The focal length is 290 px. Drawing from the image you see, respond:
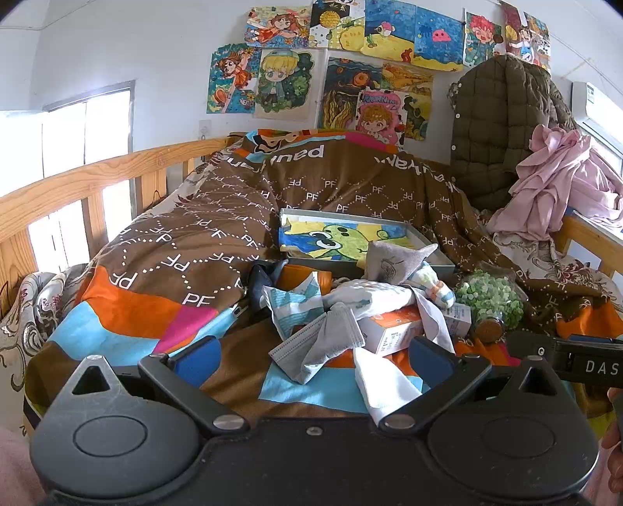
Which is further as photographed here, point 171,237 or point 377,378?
point 171,237

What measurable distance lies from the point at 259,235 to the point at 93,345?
385mm

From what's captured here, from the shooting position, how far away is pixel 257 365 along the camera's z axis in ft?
0.96

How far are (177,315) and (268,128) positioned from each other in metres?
1.23

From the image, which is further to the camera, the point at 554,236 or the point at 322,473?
the point at 554,236

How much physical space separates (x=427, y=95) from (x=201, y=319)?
1421 millimetres

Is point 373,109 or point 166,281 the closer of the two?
point 166,281

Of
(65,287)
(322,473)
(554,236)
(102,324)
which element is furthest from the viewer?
(554,236)

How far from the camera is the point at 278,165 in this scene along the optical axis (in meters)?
0.89

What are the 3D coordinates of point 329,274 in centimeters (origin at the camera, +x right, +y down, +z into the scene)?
(2.2, 0.8, 43.8)

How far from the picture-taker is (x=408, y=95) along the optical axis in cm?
117.2

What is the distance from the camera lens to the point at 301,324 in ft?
1.09

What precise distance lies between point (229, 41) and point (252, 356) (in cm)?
148.8

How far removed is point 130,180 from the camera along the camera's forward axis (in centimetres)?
55.5

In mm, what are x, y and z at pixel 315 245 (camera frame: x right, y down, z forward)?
(0, -50, 632)

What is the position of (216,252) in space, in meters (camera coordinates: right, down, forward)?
(-0.144, -0.024, 0.410)

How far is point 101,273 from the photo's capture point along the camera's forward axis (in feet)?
0.88

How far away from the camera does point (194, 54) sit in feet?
3.59

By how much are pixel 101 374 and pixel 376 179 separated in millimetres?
897

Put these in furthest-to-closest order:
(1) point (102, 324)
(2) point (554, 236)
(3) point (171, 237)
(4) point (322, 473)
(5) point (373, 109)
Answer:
1. (5) point (373, 109)
2. (2) point (554, 236)
3. (3) point (171, 237)
4. (1) point (102, 324)
5. (4) point (322, 473)

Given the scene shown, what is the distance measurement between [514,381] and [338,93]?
1.42 meters

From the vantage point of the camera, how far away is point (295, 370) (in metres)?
0.29

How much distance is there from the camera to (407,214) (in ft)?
2.67
